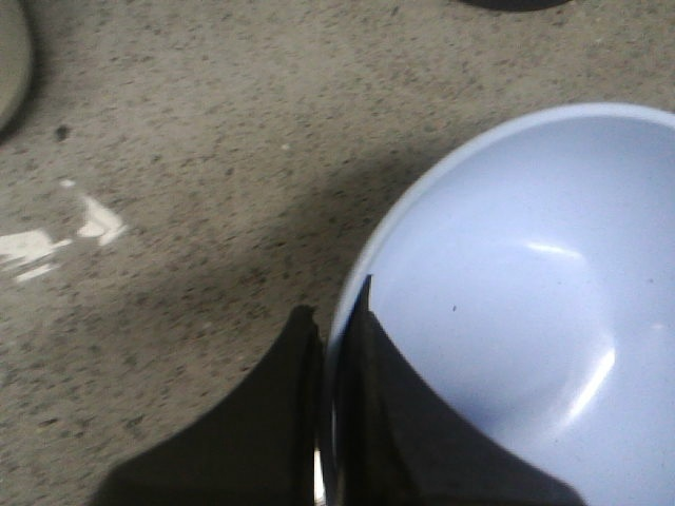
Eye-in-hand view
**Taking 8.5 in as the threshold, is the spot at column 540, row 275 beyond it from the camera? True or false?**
False

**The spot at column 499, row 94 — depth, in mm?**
Its depth is about 266 mm.

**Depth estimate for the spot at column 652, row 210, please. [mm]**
It's roughly 154 mm from the lens.

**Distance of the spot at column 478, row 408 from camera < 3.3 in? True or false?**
False

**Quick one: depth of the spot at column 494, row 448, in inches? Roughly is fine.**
Roughly 3 in from the viewpoint.

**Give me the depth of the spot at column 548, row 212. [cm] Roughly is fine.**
16 cm from the camera.

